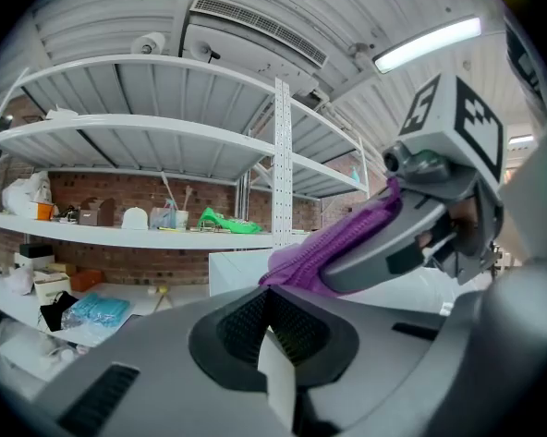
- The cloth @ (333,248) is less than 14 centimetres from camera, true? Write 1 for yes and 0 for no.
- 1
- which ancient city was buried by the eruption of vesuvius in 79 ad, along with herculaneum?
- pompeii
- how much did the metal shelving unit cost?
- i can't tell what the shelving cost from a photo.
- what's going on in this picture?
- a wide-angle view from a gripper shows a purple fuzzy cloth by its jaws, with white metal shelves holding assorted items against a brick wall behind.
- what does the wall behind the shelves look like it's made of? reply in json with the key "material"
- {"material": "brick"}
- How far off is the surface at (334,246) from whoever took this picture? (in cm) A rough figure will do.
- 10 centimetres or so.
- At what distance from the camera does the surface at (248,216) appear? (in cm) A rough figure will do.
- The surface at (248,216) sits about 114 centimetres away.
